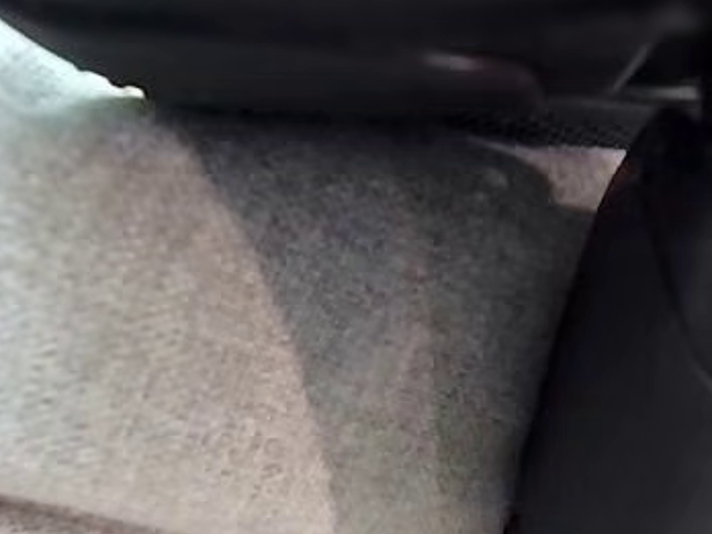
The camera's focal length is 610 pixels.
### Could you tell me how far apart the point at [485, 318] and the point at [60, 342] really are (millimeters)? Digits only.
48

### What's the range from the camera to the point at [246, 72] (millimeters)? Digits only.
67

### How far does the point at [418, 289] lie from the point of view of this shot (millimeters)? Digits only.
66

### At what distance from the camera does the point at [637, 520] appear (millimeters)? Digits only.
63

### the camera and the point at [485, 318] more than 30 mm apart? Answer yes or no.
Yes.

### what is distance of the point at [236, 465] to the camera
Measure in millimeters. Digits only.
69

